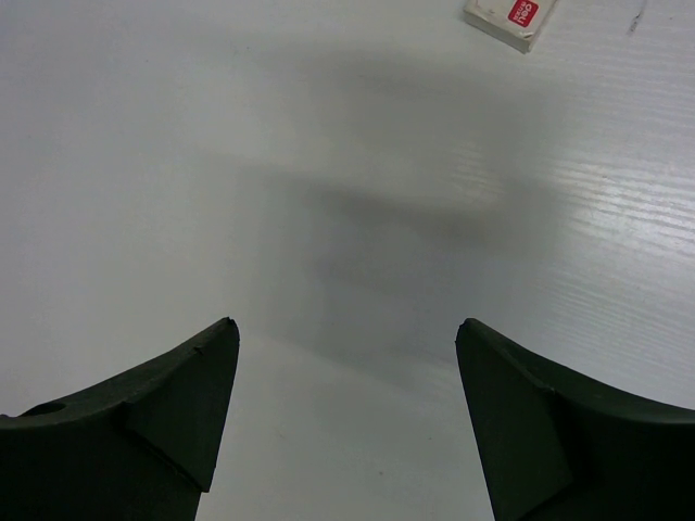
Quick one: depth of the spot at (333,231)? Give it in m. 0.220 meters
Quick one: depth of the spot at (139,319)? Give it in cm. 28.1 centimeters
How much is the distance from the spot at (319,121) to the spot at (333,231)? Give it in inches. 2.2 inches
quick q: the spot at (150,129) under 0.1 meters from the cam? no
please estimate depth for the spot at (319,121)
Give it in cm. 21.0 centimeters
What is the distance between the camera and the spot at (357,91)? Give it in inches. 7.9 inches
